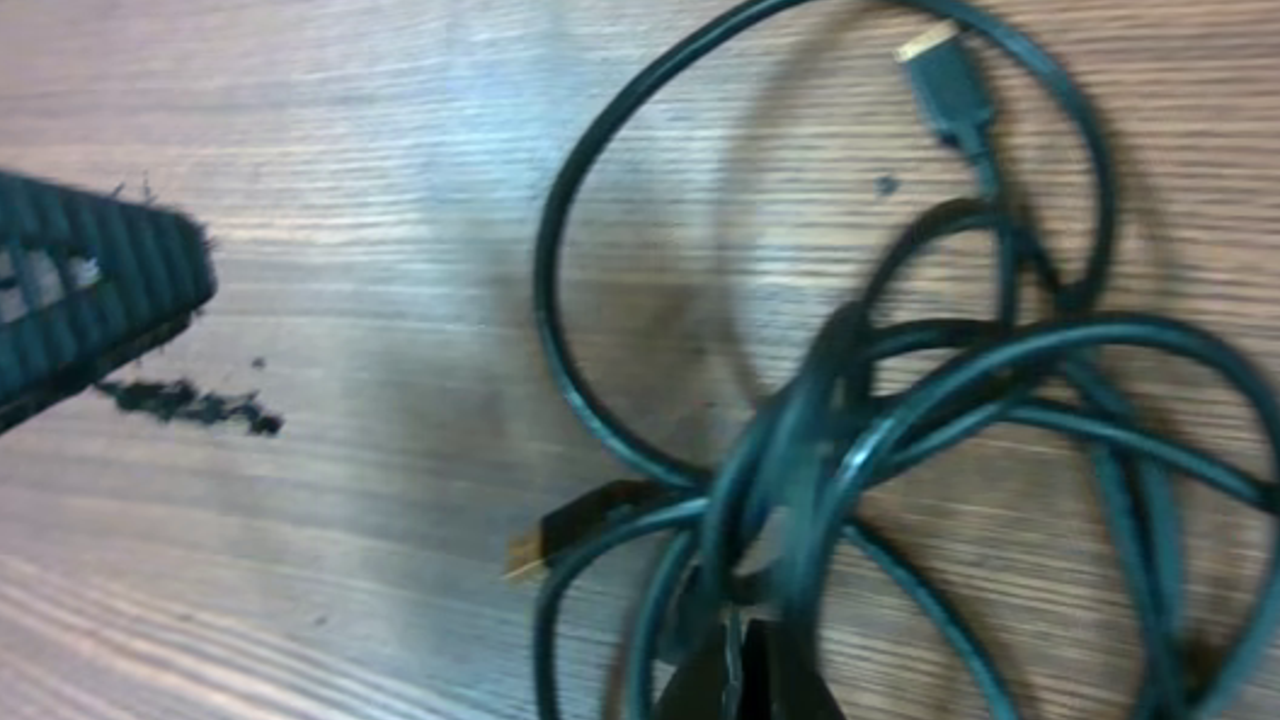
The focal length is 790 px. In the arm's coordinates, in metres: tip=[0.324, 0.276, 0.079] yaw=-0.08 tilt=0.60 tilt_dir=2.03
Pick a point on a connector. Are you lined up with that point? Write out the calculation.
Connector: pixel (614, 500)
Where the gripper would land if lowered straight down: (877, 553)
Error right in the picture ≈ -0.068 m
Error up in the picture ≈ 0.009 m
Picture right, in the arm's axes = (cos(yaw), sin(yaw)) = (cos(-0.08), sin(-0.08)) = (0.997, -0.080)
Picture up, in the arm's axes = (-sin(yaw), cos(yaw)) = (0.080, 0.997)
Move = error right × picture right + error up × picture up = -0.068 × (0.997, -0.080) + 0.009 × (0.080, 0.997) = (-0.067, 0.014) m
Target = tip + move = (0.324, 0.276) + (-0.067, 0.014) = (0.257, 0.290) m
Distance to move = √((-0.067)² + 0.014²) = 0.068 m
Lined up (within 0.02 m)? 0.068 ≥ 0.02, so no
